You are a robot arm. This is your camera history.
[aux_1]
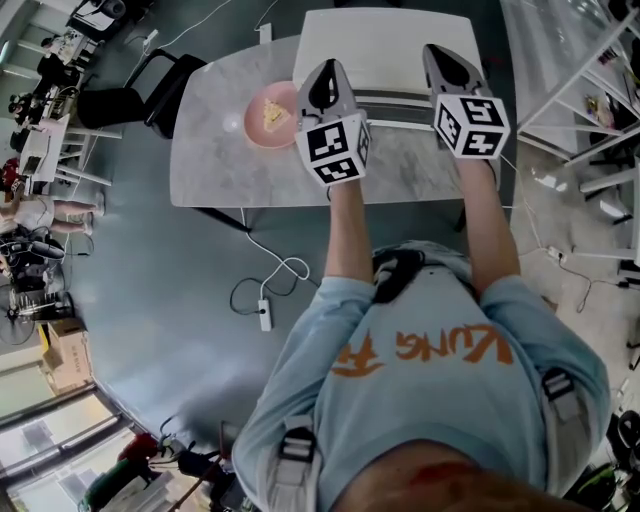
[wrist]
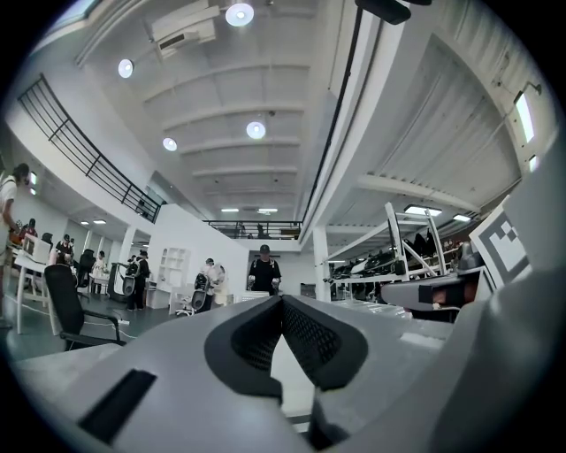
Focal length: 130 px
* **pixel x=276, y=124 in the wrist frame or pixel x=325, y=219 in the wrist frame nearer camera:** Pixel x=325, y=219 in the wrist frame.
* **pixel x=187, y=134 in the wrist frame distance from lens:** 3.67 m.
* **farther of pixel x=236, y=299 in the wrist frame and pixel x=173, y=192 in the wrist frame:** Pixel x=173, y=192 in the wrist frame.
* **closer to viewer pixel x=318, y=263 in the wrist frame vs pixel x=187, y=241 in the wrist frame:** Pixel x=318, y=263 in the wrist frame.
